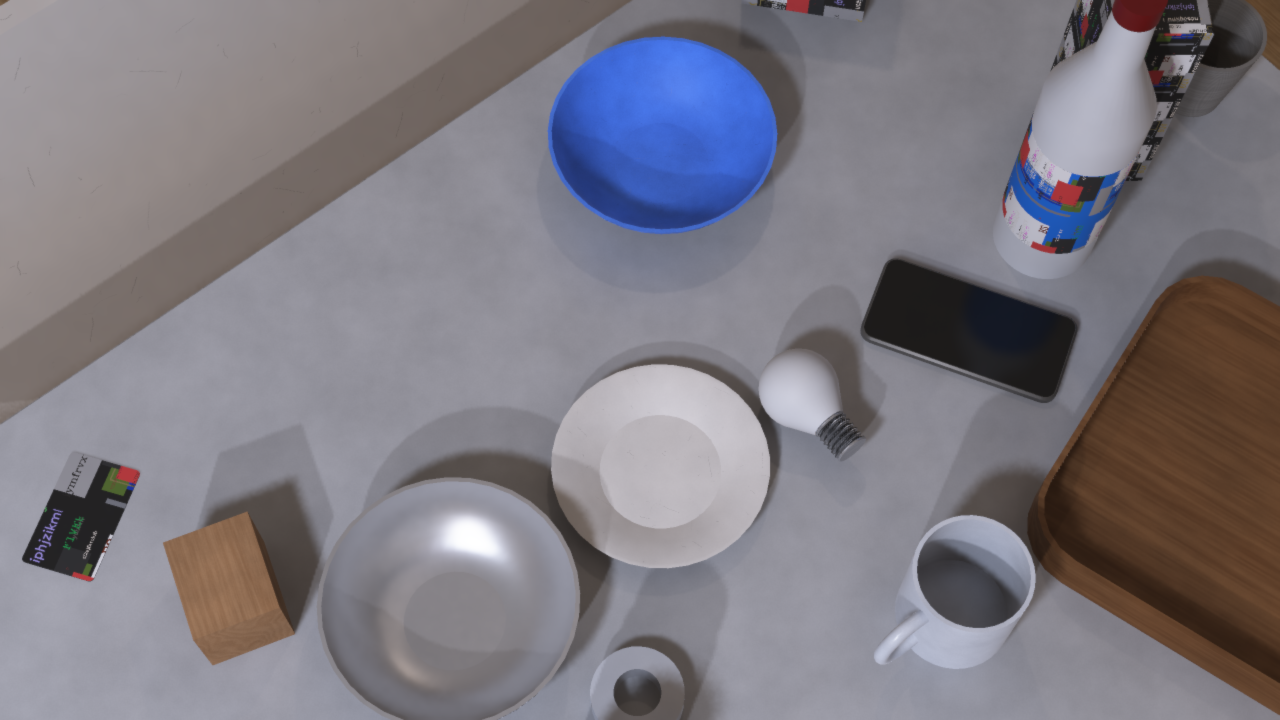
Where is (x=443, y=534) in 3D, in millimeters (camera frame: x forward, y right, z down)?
(1271, -137, 121)

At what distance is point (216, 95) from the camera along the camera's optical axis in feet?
4.641

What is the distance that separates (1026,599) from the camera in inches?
46.32

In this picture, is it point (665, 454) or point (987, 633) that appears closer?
point (987, 633)

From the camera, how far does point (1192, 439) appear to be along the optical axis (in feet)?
4.310

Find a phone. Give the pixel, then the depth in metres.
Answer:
(969, 330), 1.344 metres

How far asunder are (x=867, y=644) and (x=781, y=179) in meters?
0.371

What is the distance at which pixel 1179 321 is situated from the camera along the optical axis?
1.354 meters

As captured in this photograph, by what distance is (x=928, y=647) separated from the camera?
122.4 centimetres

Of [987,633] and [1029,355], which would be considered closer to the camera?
[987,633]

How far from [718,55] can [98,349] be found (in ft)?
1.954

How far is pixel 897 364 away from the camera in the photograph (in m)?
1.341

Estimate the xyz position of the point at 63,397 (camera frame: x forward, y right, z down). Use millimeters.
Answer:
(1328, -418, 27)

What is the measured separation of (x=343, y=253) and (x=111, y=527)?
0.264 meters

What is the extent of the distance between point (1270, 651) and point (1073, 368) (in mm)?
241

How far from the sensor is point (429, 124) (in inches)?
65.39

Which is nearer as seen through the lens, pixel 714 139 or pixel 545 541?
pixel 545 541

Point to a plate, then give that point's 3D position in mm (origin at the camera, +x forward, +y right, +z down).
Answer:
(660,466), at (1302, 15, 76)

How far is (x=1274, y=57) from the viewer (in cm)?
248.3
